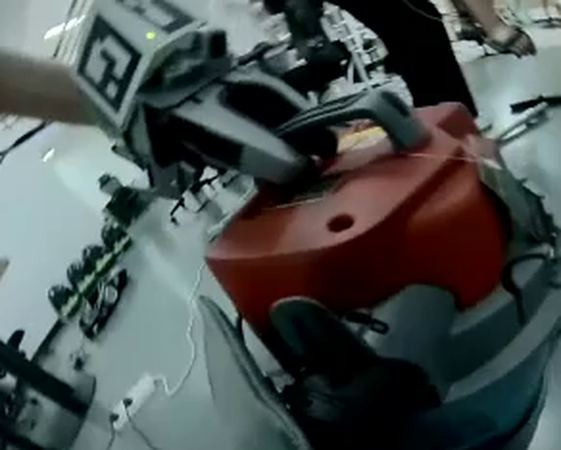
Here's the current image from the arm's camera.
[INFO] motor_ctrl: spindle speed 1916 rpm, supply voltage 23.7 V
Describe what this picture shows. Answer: A tilted, blurry view of a room with a pale floor shows a gripper reaching to a large red and grey object with a handle, with a person and various equipment in the background.
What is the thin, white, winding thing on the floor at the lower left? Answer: Cable
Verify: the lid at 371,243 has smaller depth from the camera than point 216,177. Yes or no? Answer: Yes.
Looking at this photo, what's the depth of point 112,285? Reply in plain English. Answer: About 2.27 m from the camera.
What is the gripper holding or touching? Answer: The grey handle of a red-topped machine
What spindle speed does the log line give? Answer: 1916 rpm
